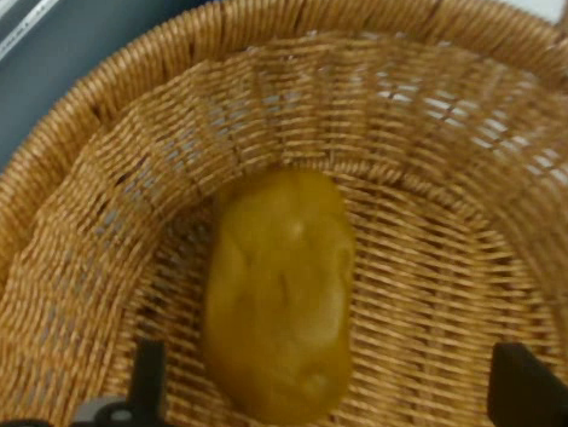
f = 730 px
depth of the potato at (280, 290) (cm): 24.4
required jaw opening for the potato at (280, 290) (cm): 4.9
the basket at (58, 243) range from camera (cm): 26.8
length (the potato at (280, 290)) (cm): 8.9
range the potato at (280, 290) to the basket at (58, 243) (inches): 3.3
